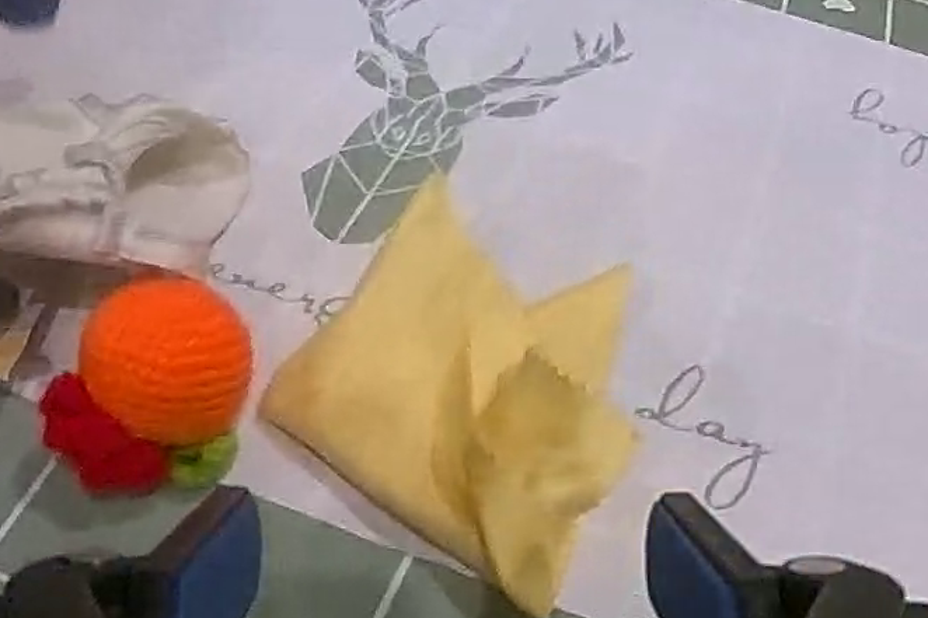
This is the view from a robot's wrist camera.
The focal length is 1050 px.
Pushing it away from the image centre, which direction does the orange crochet ball go: right or left? Answer: left
Would cropping away the right half of the photo leave the orange crochet ball in it? Answer: yes
